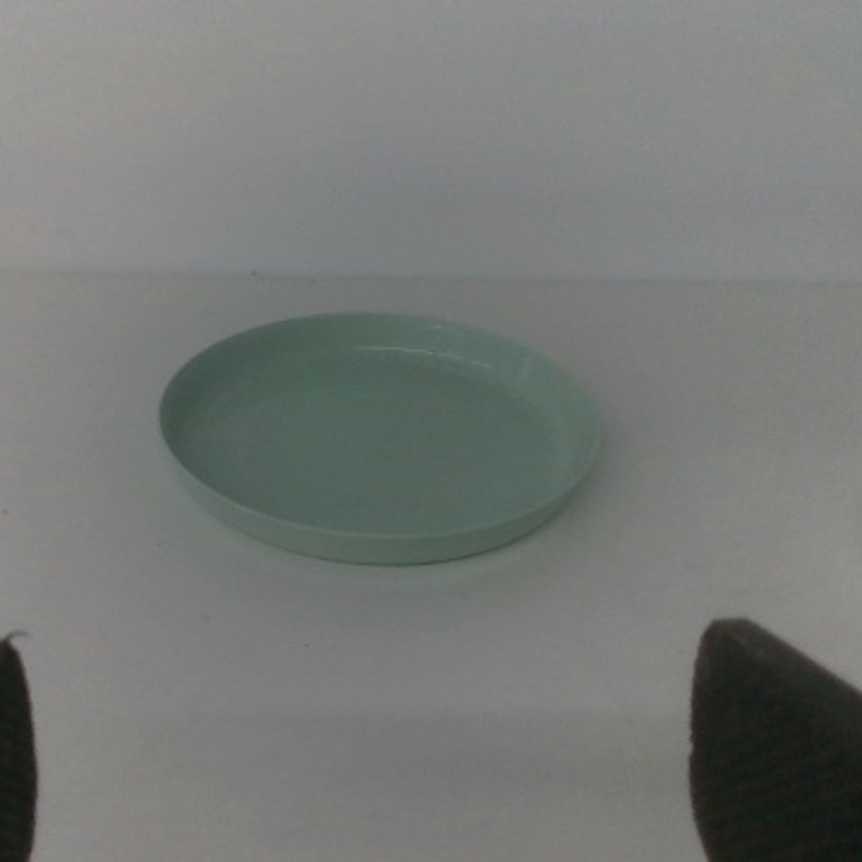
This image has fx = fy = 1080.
The forward offset of the mint green bowl at 384,434 from the gripper's fingertips along the gripper's axis is 13.6in.
Relative to the jaws, the side-to-side position of the mint green bowl at 384,434 is 0.9in to the right.
